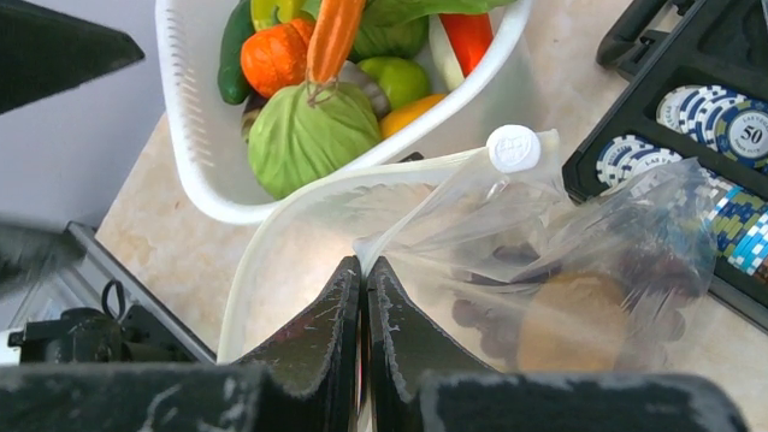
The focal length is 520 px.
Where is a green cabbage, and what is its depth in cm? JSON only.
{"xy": [313, 132], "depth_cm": 35.0}
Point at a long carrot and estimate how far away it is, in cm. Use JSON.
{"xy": [346, 3], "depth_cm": 32.9}
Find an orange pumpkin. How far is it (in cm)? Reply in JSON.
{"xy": [275, 51], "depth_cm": 41.3}
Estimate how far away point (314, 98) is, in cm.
35.5
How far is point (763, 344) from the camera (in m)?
0.308
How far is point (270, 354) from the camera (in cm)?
8.0
